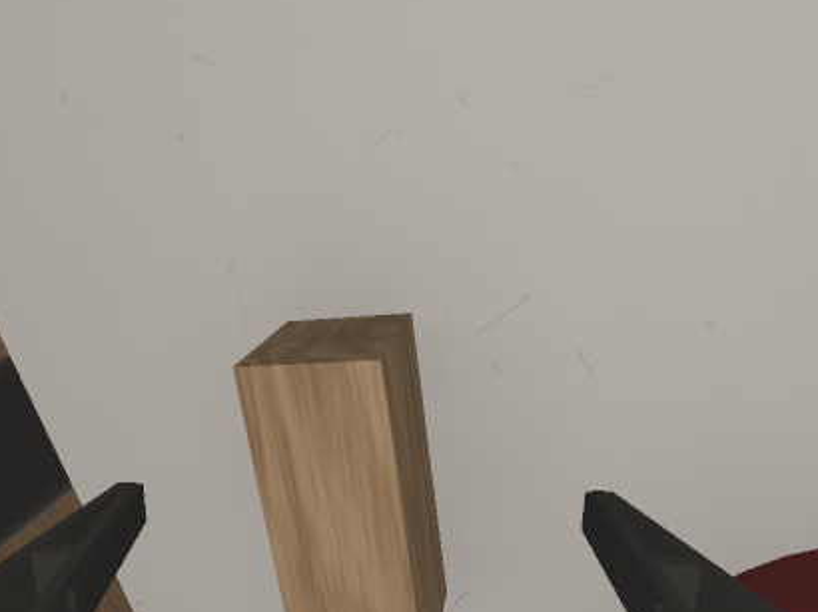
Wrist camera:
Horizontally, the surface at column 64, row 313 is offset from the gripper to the left.
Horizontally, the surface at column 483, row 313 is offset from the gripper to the right.
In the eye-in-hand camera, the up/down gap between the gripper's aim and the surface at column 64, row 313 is 1 in up.
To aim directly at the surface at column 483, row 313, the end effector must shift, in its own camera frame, up.
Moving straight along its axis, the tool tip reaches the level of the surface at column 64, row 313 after 2 in.
